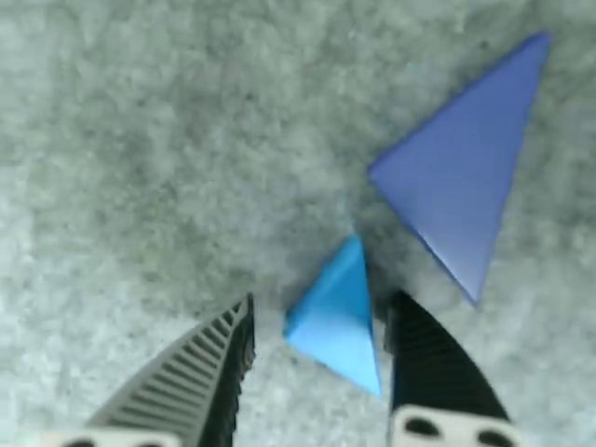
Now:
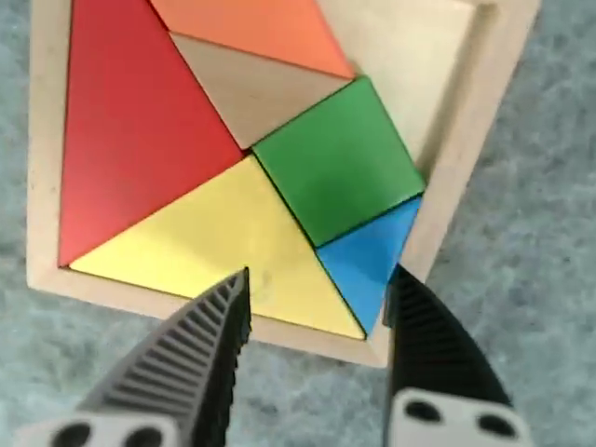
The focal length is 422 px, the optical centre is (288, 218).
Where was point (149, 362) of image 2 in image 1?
on the gripper
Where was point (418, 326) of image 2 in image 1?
on the gripper
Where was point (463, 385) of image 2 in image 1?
on the gripper
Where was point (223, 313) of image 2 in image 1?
on the gripper
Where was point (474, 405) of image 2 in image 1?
on the gripper
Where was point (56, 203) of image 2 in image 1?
out of view
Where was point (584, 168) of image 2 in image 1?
out of view
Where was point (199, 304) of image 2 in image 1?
on the gripper
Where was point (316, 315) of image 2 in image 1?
out of view
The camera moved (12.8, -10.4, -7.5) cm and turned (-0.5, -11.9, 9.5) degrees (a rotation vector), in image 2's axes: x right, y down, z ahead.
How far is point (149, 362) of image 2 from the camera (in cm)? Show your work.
Same point in image 1: it moves with the camera, so can't triangulate
Depth ≈ 8.7 cm
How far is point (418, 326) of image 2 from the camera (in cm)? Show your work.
Same point in image 1: it moves with the camera, so can't triangulate
Depth ≈ 9.8 cm
